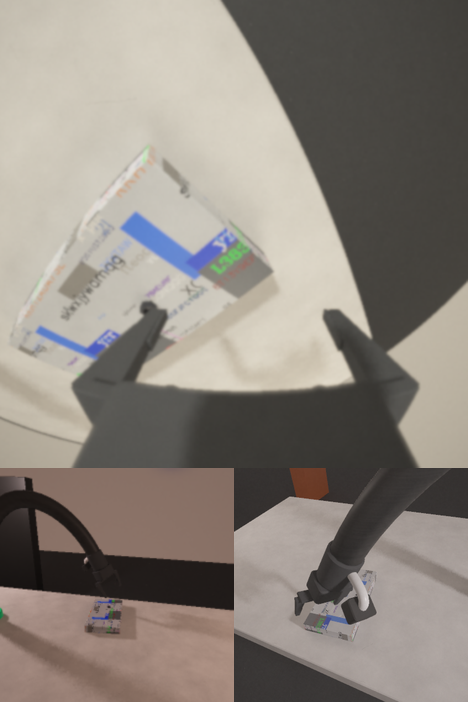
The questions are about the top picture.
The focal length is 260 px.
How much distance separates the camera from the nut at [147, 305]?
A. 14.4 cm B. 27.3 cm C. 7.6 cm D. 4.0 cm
A.
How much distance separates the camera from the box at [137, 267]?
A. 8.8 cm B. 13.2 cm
B.
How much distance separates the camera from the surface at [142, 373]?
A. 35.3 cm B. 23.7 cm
B.
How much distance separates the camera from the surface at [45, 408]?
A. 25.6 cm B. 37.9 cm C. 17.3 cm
A.
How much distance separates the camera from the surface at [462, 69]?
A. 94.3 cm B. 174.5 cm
A.
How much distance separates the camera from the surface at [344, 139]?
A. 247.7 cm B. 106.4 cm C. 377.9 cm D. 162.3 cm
B.
